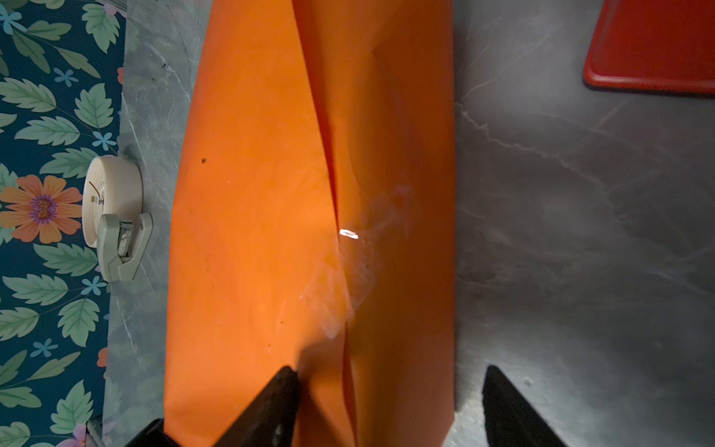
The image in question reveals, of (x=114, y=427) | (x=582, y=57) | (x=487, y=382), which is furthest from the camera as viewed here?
(x=114, y=427)

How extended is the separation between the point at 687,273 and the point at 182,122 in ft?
1.48

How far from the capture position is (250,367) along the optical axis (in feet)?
0.36

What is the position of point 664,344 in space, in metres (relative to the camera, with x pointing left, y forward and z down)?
(-0.111, 0.090, 0.041)

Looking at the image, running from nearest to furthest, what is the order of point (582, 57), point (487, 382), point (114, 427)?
point (487, 382) < point (582, 57) < point (114, 427)

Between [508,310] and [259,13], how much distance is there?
0.505 ft

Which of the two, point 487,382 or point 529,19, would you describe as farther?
point 529,19

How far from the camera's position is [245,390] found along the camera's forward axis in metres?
0.11

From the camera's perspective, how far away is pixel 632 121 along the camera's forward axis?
0.10m

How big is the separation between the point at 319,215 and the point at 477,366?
0.10 meters

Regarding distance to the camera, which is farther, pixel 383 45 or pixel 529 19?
pixel 529 19

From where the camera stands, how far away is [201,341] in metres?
0.13

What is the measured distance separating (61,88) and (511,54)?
29.04 inches

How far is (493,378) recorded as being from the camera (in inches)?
3.14

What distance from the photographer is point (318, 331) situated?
0.09m

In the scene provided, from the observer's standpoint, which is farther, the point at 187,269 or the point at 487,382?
the point at 187,269

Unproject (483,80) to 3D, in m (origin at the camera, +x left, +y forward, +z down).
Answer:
(-0.064, 0.134, -0.068)

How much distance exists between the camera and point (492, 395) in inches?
2.96

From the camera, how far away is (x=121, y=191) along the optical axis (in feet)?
1.37

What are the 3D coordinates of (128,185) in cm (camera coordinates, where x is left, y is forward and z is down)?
(32.4, 42.7, -5.1)

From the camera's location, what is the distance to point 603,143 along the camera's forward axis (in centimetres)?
10.3

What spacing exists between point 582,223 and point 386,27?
4.14 inches

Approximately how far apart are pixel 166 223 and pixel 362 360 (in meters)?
0.39
